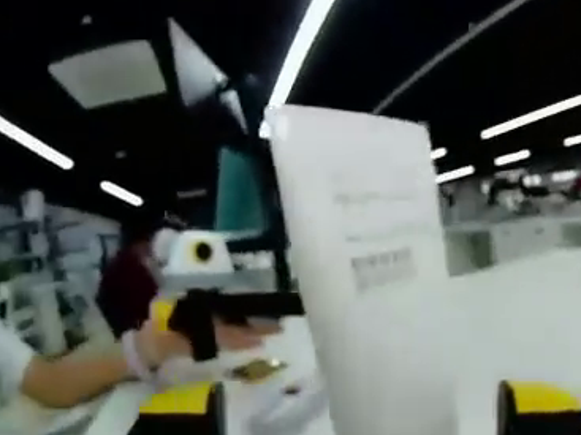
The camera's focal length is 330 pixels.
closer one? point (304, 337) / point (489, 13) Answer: Point (304, 337)
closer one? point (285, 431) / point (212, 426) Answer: Point (212, 426)
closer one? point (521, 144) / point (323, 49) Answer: Point (323, 49)
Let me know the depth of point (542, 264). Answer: 66.5 cm
